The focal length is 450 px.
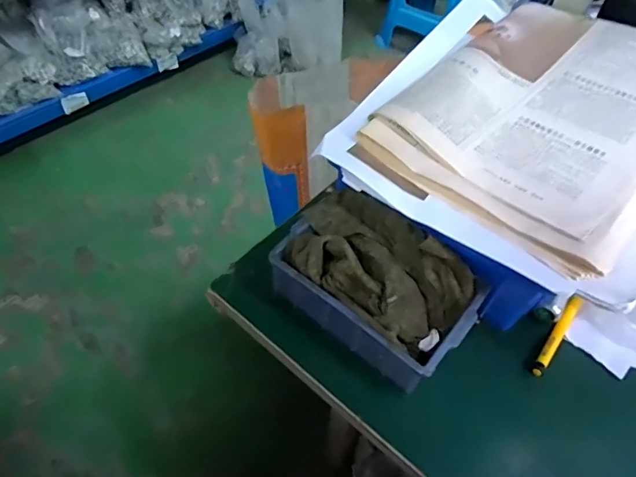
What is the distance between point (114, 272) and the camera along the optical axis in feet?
4.045

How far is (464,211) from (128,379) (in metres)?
1.068

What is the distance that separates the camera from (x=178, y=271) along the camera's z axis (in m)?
1.295

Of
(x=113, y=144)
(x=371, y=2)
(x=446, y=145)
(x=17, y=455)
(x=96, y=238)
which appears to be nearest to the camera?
(x=446, y=145)

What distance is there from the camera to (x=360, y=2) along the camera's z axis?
231.5 centimetres

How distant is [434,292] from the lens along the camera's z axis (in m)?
0.353

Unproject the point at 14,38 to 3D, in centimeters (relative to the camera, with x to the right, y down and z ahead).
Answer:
(-94.6, -62.2, 141.3)

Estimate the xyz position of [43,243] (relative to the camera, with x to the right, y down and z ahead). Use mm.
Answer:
(-768, 14, 1270)

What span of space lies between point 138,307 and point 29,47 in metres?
0.933

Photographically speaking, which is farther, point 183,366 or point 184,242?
point 184,242

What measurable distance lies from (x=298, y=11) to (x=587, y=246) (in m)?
1.773

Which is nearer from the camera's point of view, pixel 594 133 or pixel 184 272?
pixel 594 133

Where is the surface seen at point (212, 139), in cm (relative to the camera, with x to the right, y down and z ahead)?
(-35.4, -33.2, 152.5)

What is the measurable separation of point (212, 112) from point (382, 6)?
4.351ft

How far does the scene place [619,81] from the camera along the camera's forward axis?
0.393 m

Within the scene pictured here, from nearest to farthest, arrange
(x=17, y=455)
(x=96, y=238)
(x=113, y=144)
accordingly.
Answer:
(x=17, y=455)
(x=96, y=238)
(x=113, y=144)

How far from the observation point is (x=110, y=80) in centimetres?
159.7

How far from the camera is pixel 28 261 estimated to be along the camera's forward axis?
4.144 feet

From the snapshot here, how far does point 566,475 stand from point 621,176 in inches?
8.48

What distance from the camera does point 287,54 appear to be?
72.35 inches

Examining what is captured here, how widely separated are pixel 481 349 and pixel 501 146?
162mm

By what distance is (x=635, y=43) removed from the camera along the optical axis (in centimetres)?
41.6
